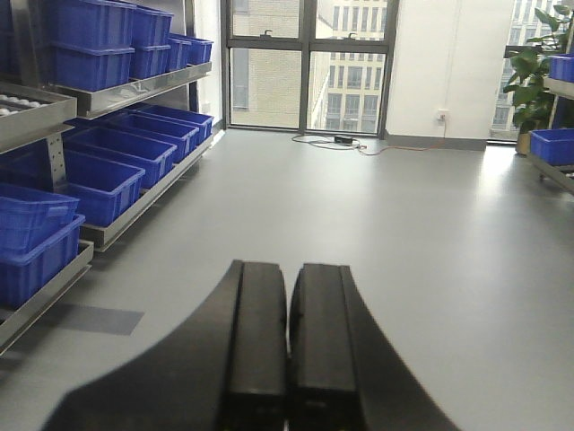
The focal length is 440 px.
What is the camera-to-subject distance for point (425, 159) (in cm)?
368.1

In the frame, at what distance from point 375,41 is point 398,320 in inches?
121.97

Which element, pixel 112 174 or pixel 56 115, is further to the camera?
pixel 112 174

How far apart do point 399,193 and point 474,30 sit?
1880mm

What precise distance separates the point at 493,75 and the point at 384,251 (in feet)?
8.49

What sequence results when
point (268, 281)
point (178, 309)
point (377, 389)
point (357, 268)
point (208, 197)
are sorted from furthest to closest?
point (208, 197)
point (357, 268)
point (178, 309)
point (268, 281)
point (377, 389)

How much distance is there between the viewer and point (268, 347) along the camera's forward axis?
3.67 inches

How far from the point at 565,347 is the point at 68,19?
205.9cm

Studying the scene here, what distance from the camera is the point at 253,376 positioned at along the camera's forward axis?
0.276ft

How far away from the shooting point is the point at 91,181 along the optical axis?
207.7cm

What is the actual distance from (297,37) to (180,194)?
217.2cm

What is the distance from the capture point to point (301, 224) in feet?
7.90

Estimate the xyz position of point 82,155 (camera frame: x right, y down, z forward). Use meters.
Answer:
(-0.892, -0.185, 2.039)

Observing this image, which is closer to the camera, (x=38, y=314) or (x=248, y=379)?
(x=248, y=379)

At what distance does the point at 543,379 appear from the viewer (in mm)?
1385

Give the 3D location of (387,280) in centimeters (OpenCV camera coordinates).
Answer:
(47.2, 36.2, 190.4)

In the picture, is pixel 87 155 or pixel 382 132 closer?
pixel 87 155

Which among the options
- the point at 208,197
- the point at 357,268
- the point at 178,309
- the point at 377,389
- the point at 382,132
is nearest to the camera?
the point at 377,389

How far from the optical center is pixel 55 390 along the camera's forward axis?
1.28 metres

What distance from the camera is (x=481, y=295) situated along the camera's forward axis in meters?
1.82

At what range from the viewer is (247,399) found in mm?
81

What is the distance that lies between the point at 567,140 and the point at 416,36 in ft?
5.18

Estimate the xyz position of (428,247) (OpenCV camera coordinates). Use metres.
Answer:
(0.751, 0.254, 2.207)
